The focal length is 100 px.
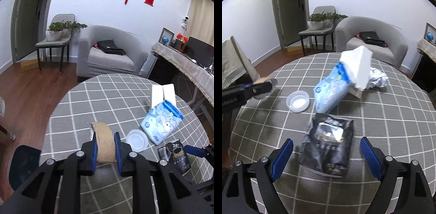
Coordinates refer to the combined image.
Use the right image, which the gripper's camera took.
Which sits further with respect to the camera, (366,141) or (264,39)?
(264,39)

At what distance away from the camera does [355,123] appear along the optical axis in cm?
14.9

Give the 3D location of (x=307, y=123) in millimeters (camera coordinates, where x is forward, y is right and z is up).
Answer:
(150, -33, -24)

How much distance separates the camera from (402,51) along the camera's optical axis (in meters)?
0.618

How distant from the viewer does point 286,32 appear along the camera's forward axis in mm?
1715

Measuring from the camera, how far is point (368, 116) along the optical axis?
6.14 inches

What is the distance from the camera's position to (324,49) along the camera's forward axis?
114.2 cm

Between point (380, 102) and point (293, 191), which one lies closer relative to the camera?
point (293, 191)

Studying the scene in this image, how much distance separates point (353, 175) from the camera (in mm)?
103

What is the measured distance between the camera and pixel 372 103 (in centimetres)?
17.2

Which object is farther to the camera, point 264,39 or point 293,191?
point 264,39

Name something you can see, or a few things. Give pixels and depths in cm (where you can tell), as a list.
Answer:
- black foil pouch (328,145): 10.6 cm
- white box (358,67): 13.1 cm
- light blue wrapper (330,90): 14.5 cm
- clear plastic lid (298,101)

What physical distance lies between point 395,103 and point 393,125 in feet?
0.175

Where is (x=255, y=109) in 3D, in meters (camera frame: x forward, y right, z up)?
(0.167, -0.151, -0.004)

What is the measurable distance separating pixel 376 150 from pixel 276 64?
1.702 m

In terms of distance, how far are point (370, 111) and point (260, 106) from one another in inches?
8.26

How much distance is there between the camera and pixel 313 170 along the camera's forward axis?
96mm

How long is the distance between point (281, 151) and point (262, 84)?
10.6 cm
